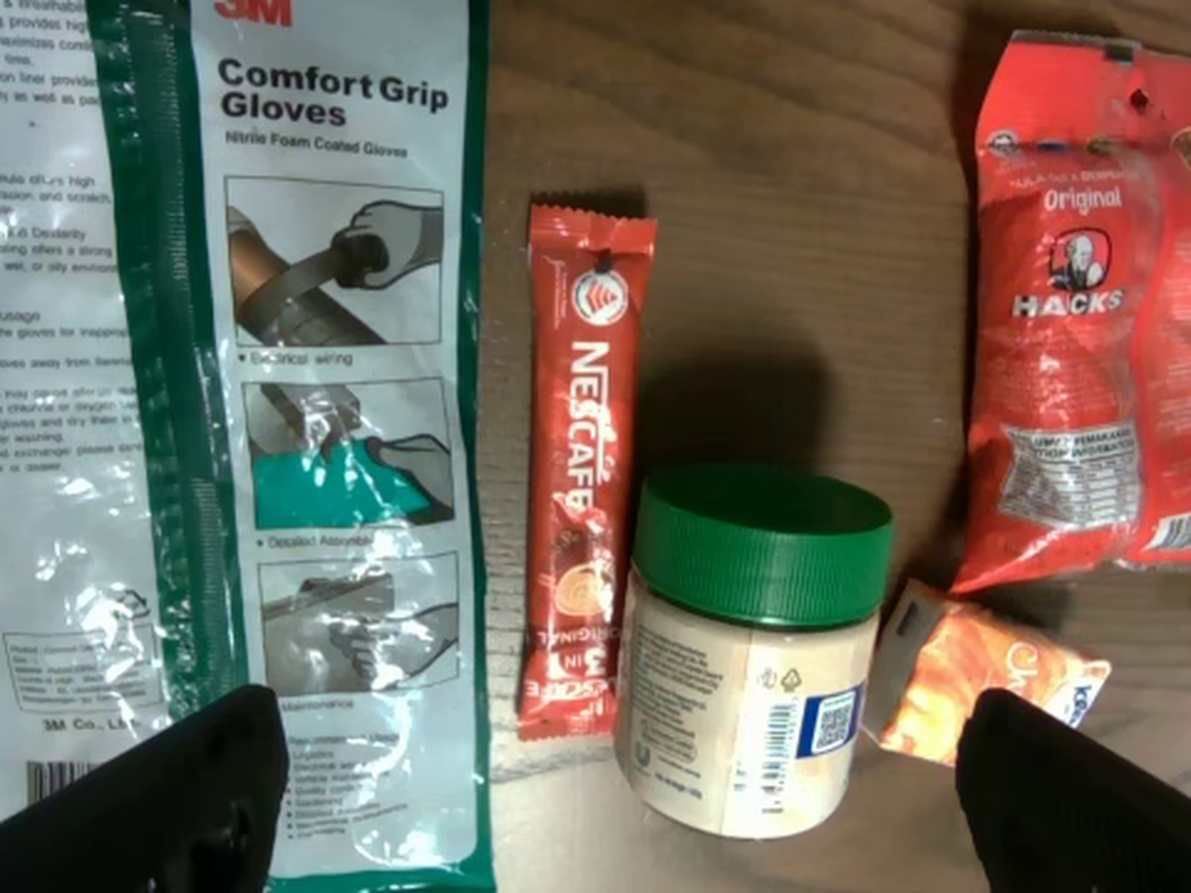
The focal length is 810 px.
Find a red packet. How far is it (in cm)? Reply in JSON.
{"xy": [591, 249], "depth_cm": 21.0}
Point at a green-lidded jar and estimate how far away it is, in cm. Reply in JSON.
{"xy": [762, 549], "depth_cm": 18.3}
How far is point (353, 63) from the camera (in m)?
0.18
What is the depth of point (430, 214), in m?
0.20
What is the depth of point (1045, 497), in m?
0.23
